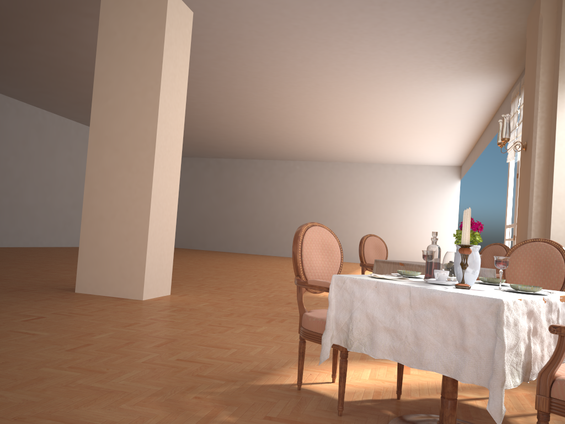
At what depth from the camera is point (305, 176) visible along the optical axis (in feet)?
66.2

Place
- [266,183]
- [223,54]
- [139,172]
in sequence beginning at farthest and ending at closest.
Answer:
1. [266,183]
2. [223,54]
3. [139,172]

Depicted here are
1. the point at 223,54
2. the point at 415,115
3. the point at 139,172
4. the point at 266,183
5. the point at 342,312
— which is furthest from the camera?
the point at 266,183

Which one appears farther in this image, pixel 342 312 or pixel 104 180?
pixel 104 180

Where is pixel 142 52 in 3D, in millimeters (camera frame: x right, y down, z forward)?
(-1627, -1928, 5693)

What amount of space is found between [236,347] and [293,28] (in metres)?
5.48

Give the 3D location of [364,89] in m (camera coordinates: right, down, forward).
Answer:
(1.71, -2.67, 10.18)

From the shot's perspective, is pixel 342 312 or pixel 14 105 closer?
pixel 342 312

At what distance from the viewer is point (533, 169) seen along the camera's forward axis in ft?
15.8

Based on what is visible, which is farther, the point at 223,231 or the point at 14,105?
the point at 223,231

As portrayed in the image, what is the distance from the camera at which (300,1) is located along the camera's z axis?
21.6 ft

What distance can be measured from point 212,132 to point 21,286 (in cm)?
1050

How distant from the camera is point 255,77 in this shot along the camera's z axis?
9.87m

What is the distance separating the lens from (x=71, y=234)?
15745 mm

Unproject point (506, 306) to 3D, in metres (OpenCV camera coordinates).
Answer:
(0.76, 0.30, 1.65)

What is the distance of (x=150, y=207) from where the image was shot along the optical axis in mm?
5558

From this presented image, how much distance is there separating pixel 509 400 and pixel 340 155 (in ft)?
52.3

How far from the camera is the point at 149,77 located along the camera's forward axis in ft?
18.5

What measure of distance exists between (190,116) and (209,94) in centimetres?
247

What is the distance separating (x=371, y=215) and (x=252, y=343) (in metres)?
16.1

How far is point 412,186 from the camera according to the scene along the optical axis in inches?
750

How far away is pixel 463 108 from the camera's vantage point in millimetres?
11010

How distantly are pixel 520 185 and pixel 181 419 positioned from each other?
4.51m
